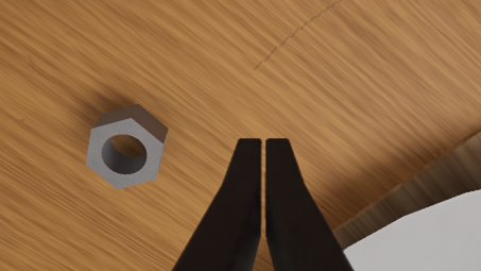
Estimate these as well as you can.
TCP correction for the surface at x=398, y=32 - right 49 millimeters, up 13 millimeters
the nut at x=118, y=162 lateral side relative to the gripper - left
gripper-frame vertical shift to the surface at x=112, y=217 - down 64 millimeters
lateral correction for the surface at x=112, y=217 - left 62 millimeters
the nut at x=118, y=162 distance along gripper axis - 65 millimeters
